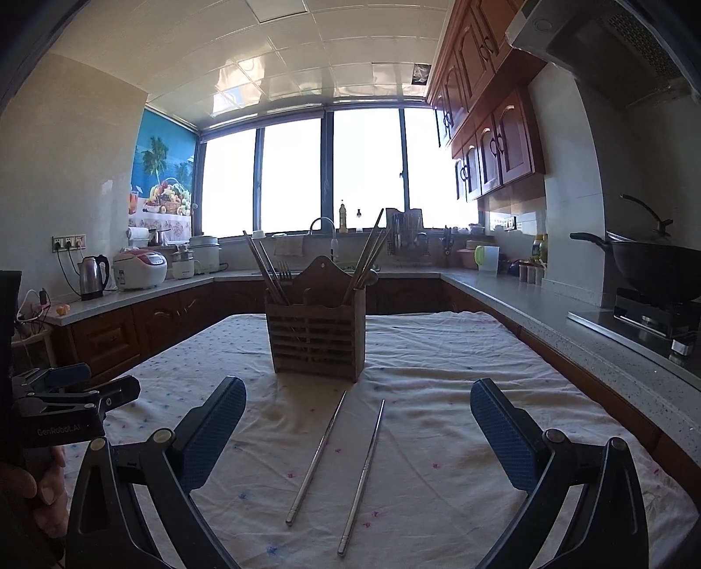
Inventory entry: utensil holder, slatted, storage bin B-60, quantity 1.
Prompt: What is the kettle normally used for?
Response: It is used for boiling water.

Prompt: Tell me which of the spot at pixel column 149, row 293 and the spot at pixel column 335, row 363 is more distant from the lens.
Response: the spot at pixel column 149, row 293

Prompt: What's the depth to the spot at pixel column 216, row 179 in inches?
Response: 86.1 inches

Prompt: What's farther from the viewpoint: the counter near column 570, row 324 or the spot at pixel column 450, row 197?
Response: the spot at pixel column 450, row 197

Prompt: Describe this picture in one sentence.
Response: A gripper is held over a cloth-covered table in a kitchen, facing two metal chopsticks and a slatted utensil holder, with windows and wooden cabinets behind.

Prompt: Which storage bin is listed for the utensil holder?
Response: Bin B-60

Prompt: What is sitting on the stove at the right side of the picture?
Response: A black wok

